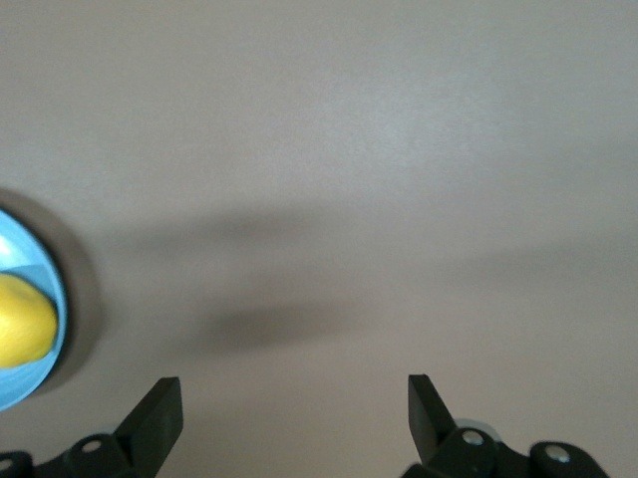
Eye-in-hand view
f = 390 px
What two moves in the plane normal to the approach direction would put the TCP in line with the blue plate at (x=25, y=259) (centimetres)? Left 24.2 cm; up 2.4 cm.
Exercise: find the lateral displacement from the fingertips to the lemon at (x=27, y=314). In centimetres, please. Left 22.9 cm.
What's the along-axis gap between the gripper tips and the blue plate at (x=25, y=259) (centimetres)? 17.0 cm.
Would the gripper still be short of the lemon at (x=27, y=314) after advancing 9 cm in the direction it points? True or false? True.
